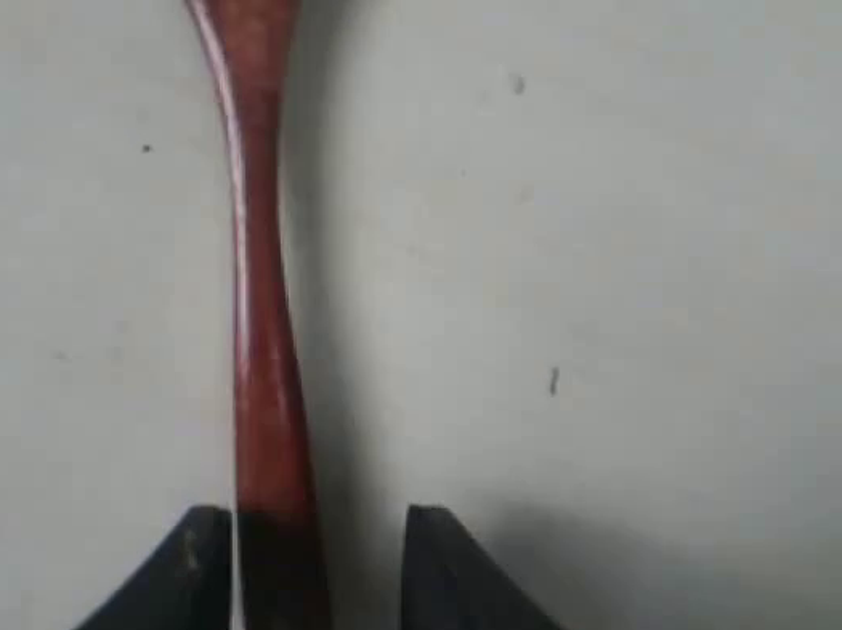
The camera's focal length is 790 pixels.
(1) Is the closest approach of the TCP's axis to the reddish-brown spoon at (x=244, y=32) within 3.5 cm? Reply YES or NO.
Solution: NO
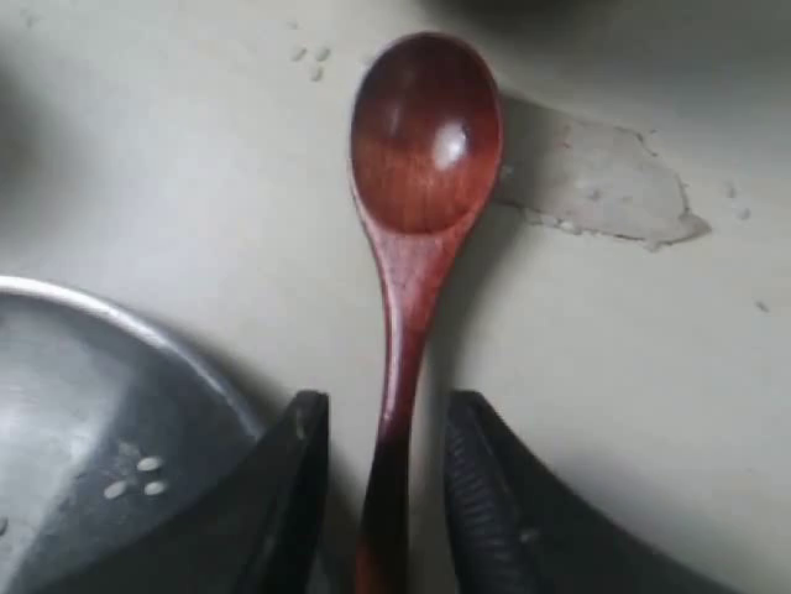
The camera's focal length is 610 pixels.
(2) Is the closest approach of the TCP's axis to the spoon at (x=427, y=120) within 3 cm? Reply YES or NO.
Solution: NO
